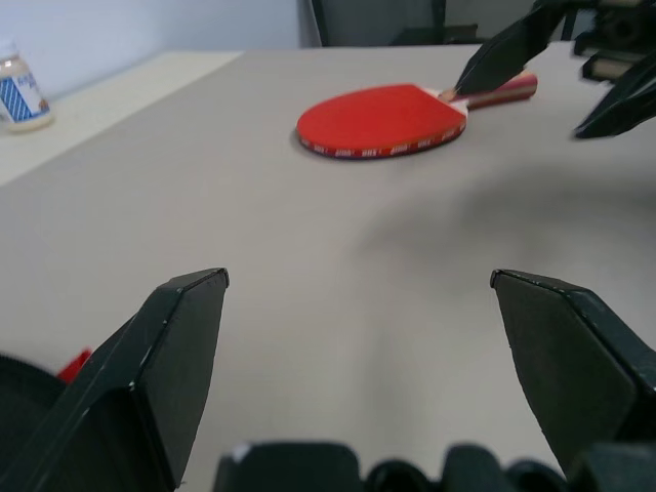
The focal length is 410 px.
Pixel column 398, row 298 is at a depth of 22 cm.
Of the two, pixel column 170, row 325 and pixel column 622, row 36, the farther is pixel column 622, row 36.
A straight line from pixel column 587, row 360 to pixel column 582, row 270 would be 18 cm long.
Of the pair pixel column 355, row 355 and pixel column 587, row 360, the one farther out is pixel column 355, row 355.
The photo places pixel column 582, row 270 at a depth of 22 cm.
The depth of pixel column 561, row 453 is 7 cm.
